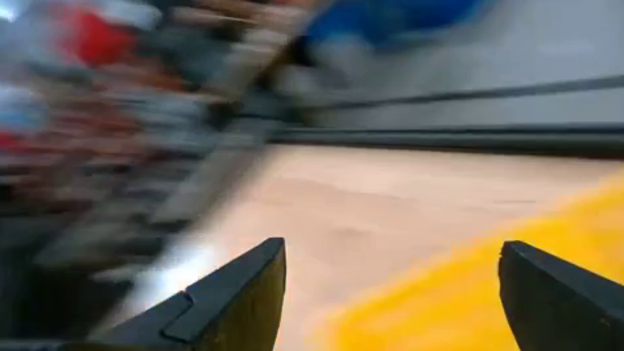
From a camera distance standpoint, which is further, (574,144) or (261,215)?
(261,215)

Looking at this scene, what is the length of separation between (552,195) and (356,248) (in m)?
0.189

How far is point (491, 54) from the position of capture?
234.4cm

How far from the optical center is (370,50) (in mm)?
3653

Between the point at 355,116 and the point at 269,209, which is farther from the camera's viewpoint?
the point at 355,116

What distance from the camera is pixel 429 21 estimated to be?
3086 millimetres

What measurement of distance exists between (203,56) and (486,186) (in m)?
2.141

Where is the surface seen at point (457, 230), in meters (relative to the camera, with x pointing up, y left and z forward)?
(-0.046, -0.122, 0.349)

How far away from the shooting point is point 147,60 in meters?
2.252

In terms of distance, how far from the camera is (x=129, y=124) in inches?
88.07

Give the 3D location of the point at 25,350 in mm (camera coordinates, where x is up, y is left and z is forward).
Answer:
(-14, 23, 37)

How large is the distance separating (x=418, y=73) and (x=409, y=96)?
28.4cm

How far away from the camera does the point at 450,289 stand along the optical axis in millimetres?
256

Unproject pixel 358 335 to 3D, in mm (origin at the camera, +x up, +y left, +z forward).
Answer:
(-107, -31, 281)

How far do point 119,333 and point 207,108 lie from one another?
95.22 inches

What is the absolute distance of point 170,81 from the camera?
2285mm

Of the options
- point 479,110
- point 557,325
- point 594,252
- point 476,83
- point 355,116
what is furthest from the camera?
point 355,116

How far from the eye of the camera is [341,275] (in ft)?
1.350

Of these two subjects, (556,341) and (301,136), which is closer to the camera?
(556,341)

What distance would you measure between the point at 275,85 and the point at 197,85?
2.080ft

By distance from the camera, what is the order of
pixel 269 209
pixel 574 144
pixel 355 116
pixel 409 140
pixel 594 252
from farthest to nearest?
1. pixel 355 116
2. pixel 269 209
3. pixel 409 140
4. pixel 574 144
5. pixel 594 252

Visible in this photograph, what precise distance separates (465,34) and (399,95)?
608 millimetres

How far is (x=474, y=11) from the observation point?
2.862 m
